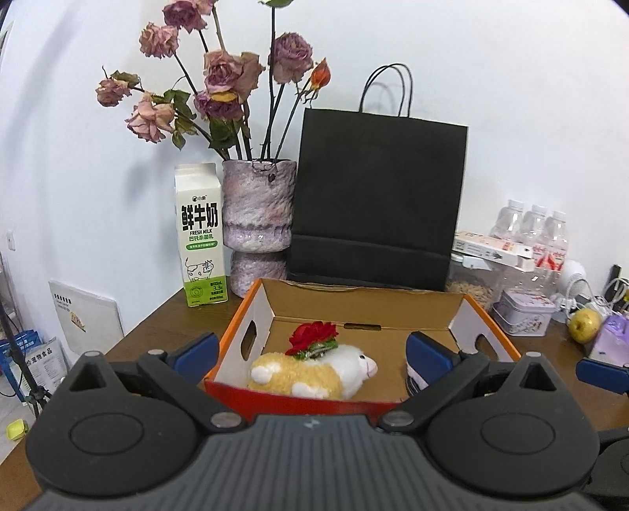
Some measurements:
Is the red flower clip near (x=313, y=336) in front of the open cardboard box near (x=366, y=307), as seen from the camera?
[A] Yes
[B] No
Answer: A
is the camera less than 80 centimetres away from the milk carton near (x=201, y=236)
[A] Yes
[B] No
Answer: A
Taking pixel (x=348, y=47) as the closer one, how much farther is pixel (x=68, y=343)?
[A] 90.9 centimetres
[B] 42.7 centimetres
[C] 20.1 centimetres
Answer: B
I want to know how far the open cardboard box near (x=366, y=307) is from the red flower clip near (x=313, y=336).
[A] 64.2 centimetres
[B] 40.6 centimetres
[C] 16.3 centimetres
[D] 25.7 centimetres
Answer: C
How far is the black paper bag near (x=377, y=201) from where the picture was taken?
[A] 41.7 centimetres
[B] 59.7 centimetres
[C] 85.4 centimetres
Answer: A
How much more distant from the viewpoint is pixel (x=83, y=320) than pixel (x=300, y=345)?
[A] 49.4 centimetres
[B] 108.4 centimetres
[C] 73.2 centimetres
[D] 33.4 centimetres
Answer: A
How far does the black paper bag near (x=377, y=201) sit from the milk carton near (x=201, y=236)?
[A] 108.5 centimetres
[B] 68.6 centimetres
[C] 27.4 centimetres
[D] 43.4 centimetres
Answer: C
